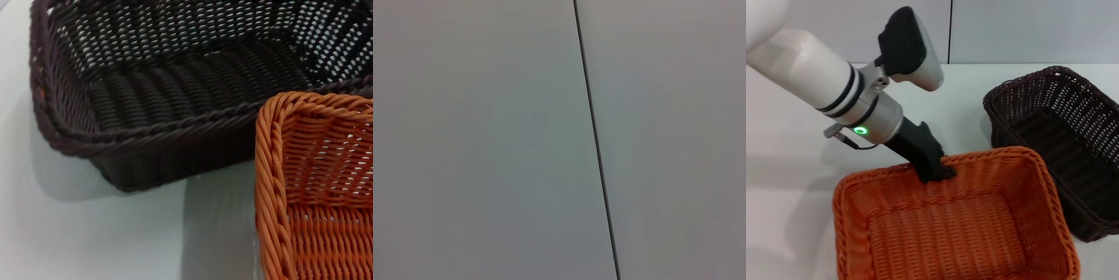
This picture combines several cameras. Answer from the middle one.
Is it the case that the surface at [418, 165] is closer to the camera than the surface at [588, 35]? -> Yep.
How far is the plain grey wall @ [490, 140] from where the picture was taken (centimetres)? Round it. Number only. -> 35
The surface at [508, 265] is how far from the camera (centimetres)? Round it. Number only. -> 32
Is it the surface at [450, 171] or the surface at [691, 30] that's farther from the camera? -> surface at [691, 30]
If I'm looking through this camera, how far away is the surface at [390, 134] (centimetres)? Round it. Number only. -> 34
